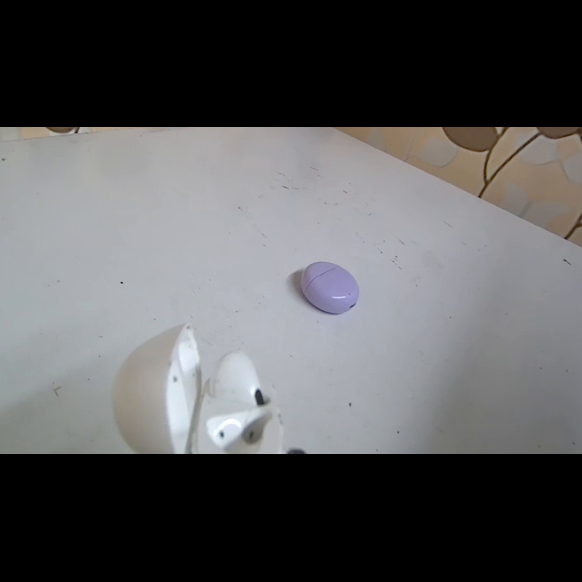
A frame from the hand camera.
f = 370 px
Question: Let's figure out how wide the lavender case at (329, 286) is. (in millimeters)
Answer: 48 millimeters.

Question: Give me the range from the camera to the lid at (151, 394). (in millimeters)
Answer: 85 millimeters.

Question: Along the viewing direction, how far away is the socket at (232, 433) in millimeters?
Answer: 81 millimeters.

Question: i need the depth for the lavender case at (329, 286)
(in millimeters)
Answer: 306 millimeters.

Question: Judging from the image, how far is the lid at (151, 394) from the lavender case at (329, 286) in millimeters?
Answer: 239 millimeters.

